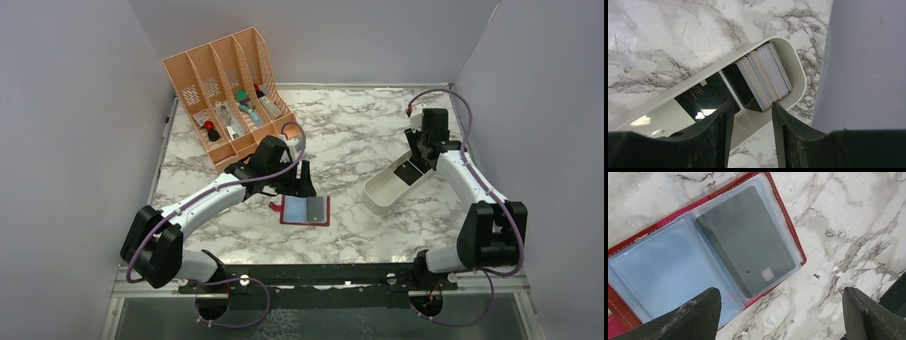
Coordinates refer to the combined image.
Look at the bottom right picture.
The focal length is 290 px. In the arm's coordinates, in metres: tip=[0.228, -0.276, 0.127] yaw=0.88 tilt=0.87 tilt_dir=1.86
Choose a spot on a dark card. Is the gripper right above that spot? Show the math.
Dark card: at (746, 242)
Where the gripper would land: (717, 261)
Offset right in the image: about 0.025 m
Offset up in the image: about 0.014 m
Image right, in the arm's axes = (cos(yaw), sin(yaw)) = (cos(0.88), sin(0.88)) = (0.637, 0.771)
Image up, in the arm's axes = (-sin(yaw), cos(yaw)) = (-0.771, 0.637)
Move = offset right * image right + offset up * image up = 0.025 * (0.637, 0.771) + 0.014 * (-0.771, 0.637) = (0.005, 0.028) m
New position = tip + move = (0.228, -0.276) + (0.005, 0.028) = (0.233, -0.248) m
Length of the move = sqrt(0.005^2 + 0.028^2) = 0.028 m
Lined up (within 0.02 m)? 0.028 >= 0.02, so no
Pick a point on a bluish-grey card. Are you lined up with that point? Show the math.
Bluish-grey card: at (661, 278)
Where the gripper would land: (717, 261)
Offset right in the image: about -0.043 m
Offset up in the image: about -0.008 m
Image right, in the arm's axes = (cos(yaw), sin(yaw)) = (cos(0.88), sin(0.88)) = (0.637, 0.771)
Image up, in the arm's axes = (-sin(yaw), cos(yaw)) = (-0.771, 0.637)
Move = offset right * image right + offset up * image up = -0.043 * (0.637, 0.771) + (-0.008) * (-0.771, 0.637) = (-0.021, -0.038) m
New position = tip + move = (0.228, -0.276) + (-0.021, -0.038) = (0.207, -0.314) m
Length of the move = sqrt((-0.021)^2 + (-0.038)^2) = 0.043 m
Lined up (within 0.02 m)? 0.043 >= 0.02, so no
